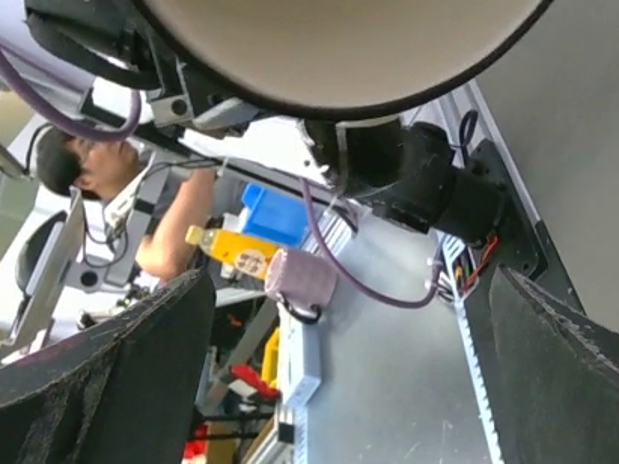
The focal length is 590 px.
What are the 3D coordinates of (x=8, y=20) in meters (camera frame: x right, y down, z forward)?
(-0.379, -0.269, 0.767)

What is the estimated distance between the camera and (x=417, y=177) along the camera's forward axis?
49.3 cm

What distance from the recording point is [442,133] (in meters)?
0.513

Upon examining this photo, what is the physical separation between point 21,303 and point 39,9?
448mm

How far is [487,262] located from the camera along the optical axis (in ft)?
1.782

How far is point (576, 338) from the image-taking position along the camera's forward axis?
0.314 ft

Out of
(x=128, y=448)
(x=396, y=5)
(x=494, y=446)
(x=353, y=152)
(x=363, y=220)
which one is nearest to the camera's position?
(x=128, y=448)

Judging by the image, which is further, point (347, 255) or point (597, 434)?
point (347, 255)

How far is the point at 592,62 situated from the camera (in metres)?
0.498

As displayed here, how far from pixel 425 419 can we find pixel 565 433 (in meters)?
0.499

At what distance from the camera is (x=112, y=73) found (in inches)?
11.96

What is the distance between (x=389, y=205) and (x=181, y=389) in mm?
394

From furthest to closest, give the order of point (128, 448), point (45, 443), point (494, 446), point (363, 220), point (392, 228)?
point (363, 220) → point (392, 228) → point (494, 446) → point (128, 448) → point (45, 443)

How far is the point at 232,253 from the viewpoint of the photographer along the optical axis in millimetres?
1019

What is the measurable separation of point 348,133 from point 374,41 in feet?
1.265

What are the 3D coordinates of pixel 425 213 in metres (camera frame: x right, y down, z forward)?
(0.101, -0.017, 0.505)

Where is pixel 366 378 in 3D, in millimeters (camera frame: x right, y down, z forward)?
(70, 176, 717)

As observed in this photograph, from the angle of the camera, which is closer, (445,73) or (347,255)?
(445,73)

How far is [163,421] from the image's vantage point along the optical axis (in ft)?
0.374

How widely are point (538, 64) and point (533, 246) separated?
0.703 feet

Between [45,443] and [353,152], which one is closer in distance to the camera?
[45,443]

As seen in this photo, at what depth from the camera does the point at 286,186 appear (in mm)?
832

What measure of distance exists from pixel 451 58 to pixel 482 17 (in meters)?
0.011
